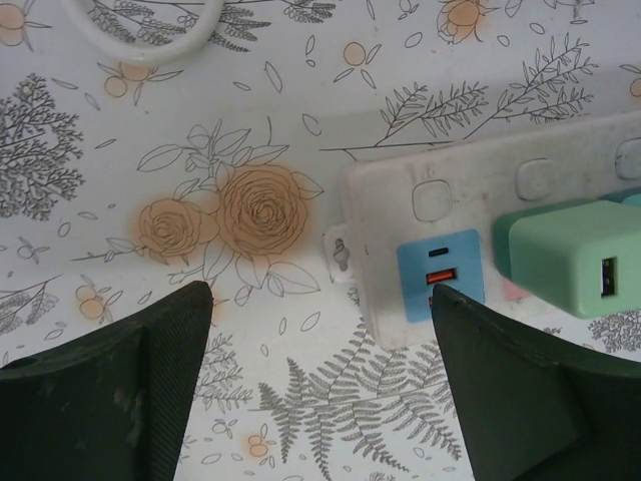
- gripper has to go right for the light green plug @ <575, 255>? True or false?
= true
